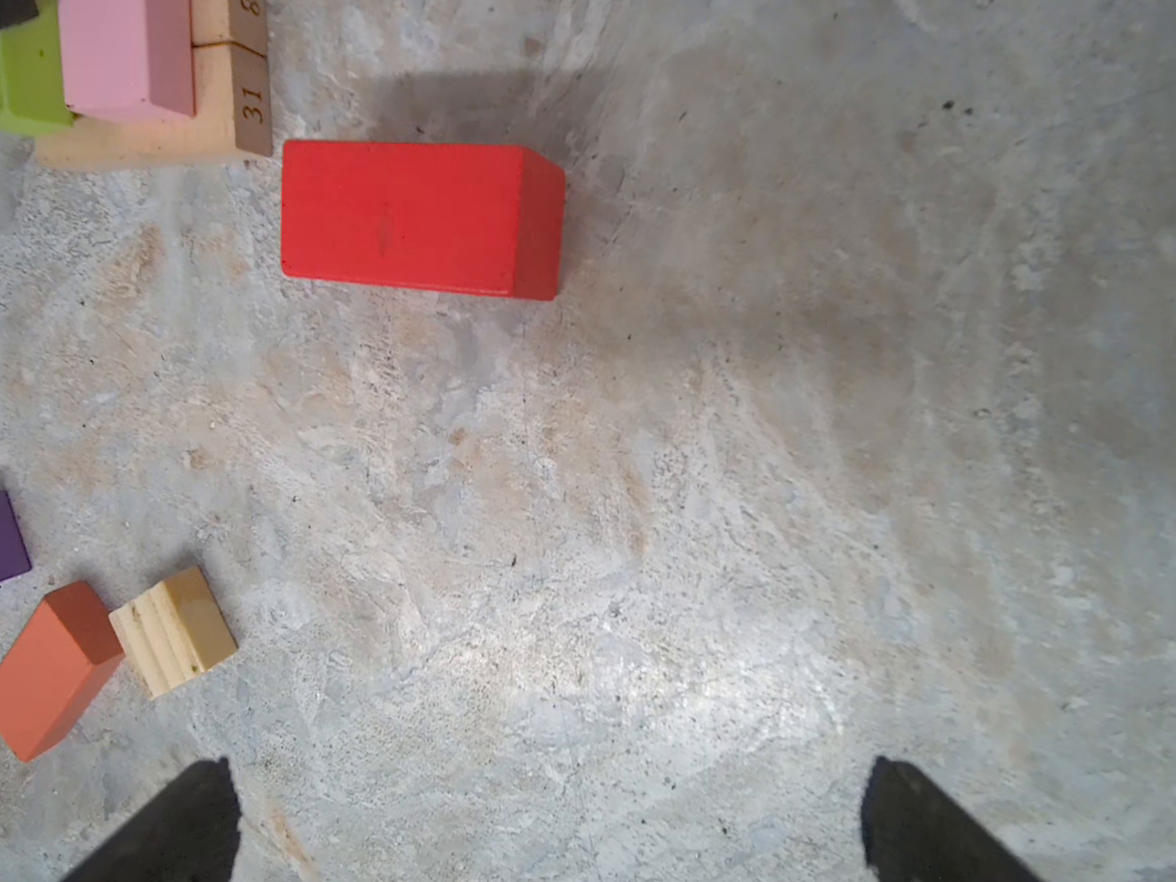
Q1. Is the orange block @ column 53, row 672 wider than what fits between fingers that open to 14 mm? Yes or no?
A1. Yes

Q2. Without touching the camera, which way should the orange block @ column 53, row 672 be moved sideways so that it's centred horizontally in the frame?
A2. Right

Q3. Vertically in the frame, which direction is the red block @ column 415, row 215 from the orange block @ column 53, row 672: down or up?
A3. Up

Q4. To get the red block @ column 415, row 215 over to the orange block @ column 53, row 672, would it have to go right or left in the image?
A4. Left

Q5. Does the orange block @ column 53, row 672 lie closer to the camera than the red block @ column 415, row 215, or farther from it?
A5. Farther

